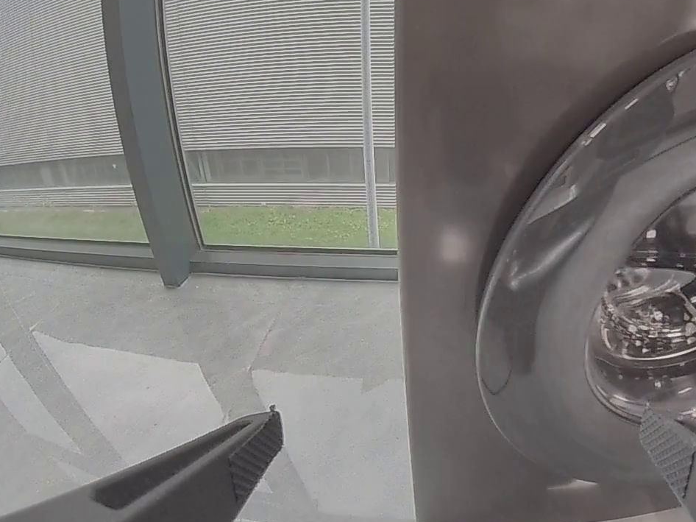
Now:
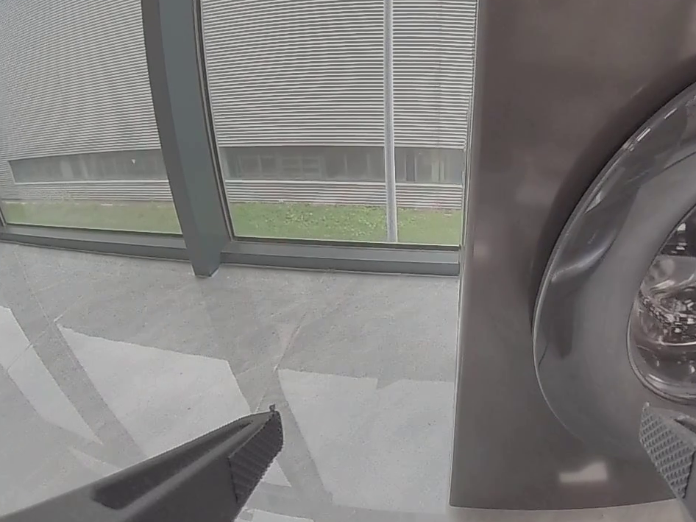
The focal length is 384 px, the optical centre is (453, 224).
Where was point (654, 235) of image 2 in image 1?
[611, 243]
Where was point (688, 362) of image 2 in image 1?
[654, 378]
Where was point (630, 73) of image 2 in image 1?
[579, 62]
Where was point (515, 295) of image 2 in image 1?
[463, 307]
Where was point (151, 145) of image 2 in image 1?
[122, 151]
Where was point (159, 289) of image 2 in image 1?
[136, 295]
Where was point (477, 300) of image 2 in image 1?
[422, 312]
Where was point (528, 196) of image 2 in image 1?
[469, 196]
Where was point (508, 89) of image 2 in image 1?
[441, 83]
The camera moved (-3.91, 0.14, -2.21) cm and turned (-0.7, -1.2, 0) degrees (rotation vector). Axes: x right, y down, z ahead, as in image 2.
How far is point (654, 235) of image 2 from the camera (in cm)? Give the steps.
In image 1: (611, 243)
Lens distortion: too large to triangulate
Depth by eye ≈ 26.7 cm
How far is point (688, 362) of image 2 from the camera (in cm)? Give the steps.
In image 1: (654, 378)
Lens distortion: too large to triangulate
Depth by eye ≈ 41.4 cm
